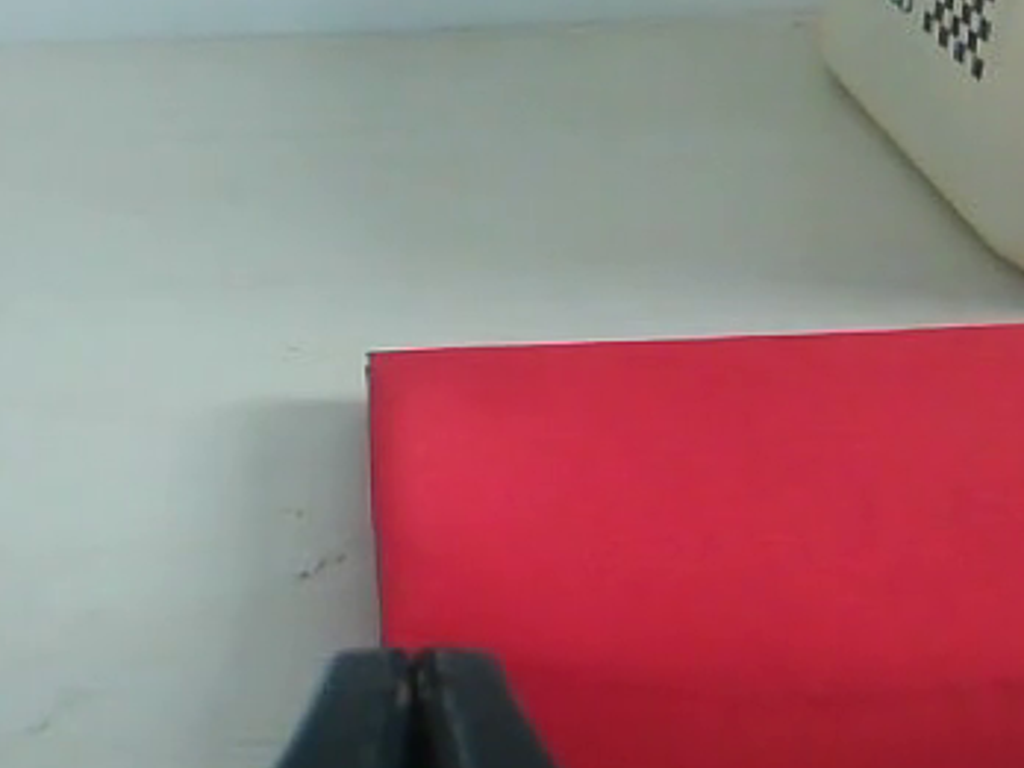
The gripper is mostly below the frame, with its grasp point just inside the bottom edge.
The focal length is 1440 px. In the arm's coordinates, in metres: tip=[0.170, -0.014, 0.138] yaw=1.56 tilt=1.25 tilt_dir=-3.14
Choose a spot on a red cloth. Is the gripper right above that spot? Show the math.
Red cloth: at (845, 610)
Where the gripper would land: below the image
Error right in the image ≈ 0.099 m
Error up in the image ≈ 0.162 m
Image right, in the arm's axes = (cos(yaw), sin(yaw)) = (cos(1.56), sin(1.56)) = (0.011, 1.000)
Image up, in the arm's axes = (-sin(yaw), cos(yaw)) = (-1.000, 0.011)
Move = error right * image right + error up * image up = 0.099 * (0.011, 1.000) + 0.162 * (-1.000, 0.011) = (-0.161, 0.101) m
Target = tip + move = (0.170, -0.014) + (-0.161, 0.101) = (0.009, 0.087) m
Distance to move = sqrt((-0.161)^2 + 0.101^2) = 0.190 m
Lined up (within 0.02 m)? 0.190 >= 0.02, so no
